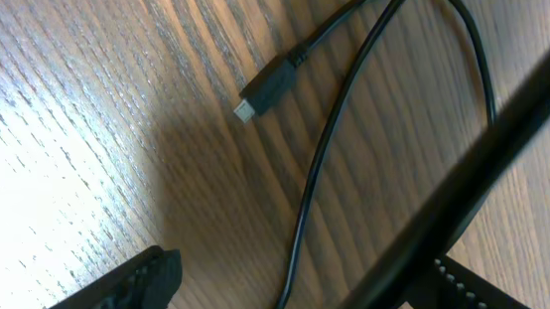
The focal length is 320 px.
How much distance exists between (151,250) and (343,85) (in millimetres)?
95

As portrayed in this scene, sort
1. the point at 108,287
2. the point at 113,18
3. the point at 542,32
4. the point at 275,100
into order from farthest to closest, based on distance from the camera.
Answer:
the point at 542,32
the point at 275,100
the point at 113,18
the point at 108,287

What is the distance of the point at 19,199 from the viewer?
108 mm

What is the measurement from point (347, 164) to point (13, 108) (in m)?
0.123

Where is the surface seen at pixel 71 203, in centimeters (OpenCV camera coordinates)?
(-6.9, 1.6, 11.3)

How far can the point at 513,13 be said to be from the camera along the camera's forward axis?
0.159 m

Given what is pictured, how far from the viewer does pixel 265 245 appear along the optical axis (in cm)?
14.0

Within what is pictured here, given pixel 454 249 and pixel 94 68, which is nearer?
pixel 94 68

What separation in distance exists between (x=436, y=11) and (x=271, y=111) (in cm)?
9.2

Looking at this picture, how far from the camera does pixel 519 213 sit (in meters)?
0.194

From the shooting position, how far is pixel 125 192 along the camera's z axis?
0.118 meters

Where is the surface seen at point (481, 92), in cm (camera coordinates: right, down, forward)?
(10.9, -3.3, 16.3)

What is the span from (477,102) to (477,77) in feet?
0.043

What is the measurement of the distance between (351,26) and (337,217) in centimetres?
8.4

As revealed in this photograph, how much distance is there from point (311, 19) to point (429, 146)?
0.286ft

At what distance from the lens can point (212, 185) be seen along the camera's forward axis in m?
0.127

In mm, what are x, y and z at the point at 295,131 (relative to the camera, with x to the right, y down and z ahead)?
(9, -10, 134)

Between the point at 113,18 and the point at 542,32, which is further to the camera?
the point at 542,32

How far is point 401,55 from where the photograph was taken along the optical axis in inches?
5.63

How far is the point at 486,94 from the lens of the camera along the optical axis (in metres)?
0.163

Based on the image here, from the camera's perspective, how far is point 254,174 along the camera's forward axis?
0.433ft

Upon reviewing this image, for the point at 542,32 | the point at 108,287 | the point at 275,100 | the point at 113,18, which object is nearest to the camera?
the point at 108,287

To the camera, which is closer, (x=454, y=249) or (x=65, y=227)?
(x=65, y=227)
